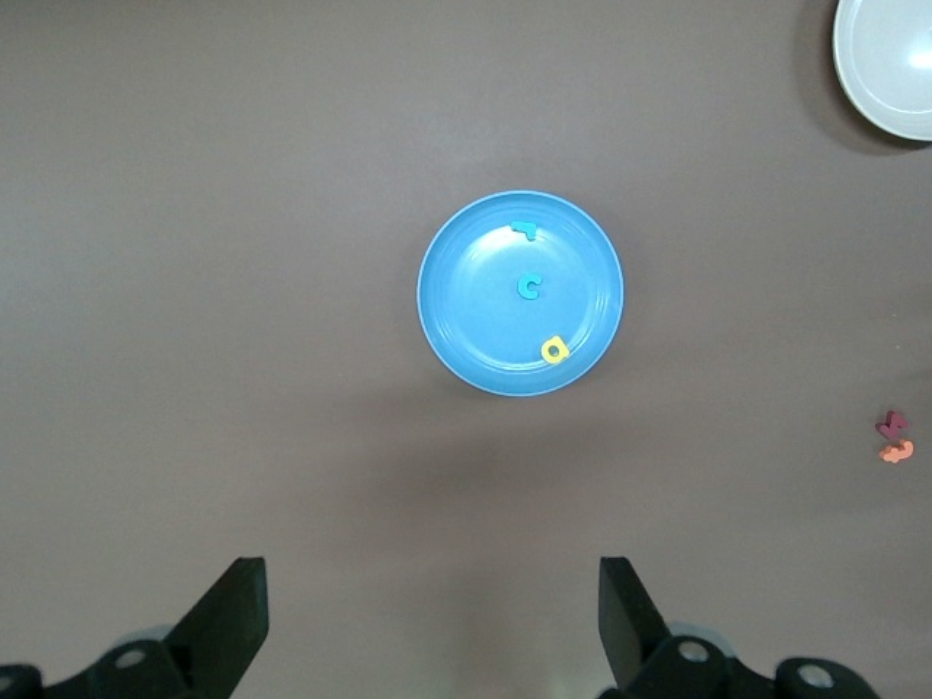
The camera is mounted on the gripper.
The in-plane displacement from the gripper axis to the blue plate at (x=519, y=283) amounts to 5.7 cm to the right and 9.9 cm up.
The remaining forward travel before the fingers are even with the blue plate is 40.2 cm.
